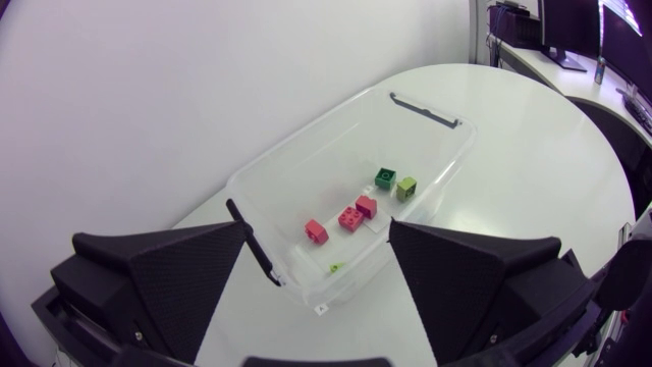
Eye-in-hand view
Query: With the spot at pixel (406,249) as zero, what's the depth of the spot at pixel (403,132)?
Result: 26.9 centimeters
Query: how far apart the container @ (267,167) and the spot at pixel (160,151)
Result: 29.1 centimeters
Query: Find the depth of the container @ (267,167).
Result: 29.5 centimeters
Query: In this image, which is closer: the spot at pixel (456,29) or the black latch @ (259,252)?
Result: The black latch @ (259,252)
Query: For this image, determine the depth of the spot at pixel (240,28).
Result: 39.9 centimeters
